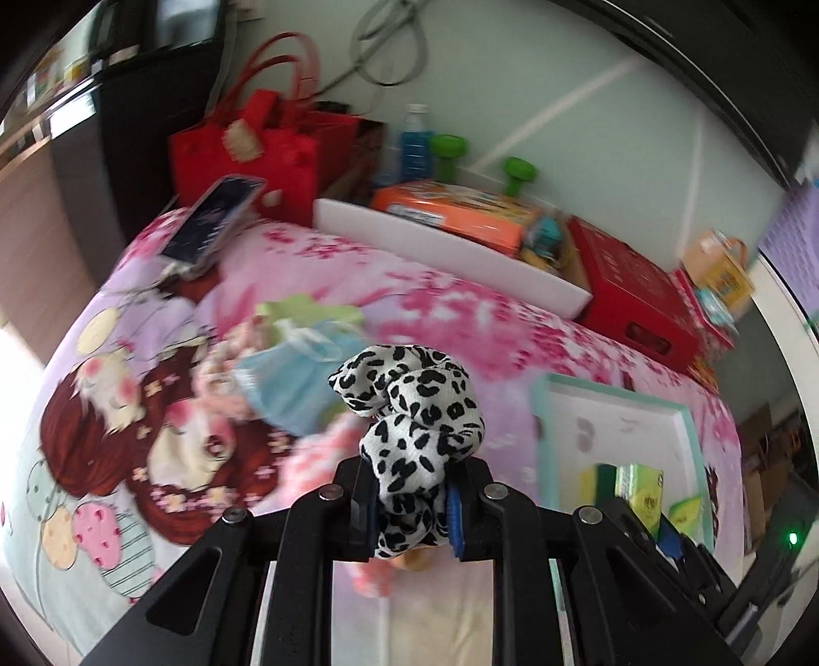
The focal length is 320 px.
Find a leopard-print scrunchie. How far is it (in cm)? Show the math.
Location: (419, 394)
Endpoints: (362, 457), (484, 424)
Size in pixels = √((484 − 362)² + (457 − 424)²) = 126 px
Actual size ≈ 4.1 cm
Distance = focal length × actual size / size in pixels = 320 × 4.1 / 126 = 10.4 cm
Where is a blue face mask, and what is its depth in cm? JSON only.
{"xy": [282, 380], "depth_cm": 20.7}
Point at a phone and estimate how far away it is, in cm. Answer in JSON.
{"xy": [217, 213], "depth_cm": 31.4}
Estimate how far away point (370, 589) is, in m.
0.155
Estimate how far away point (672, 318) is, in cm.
44.7
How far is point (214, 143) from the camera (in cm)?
33.5
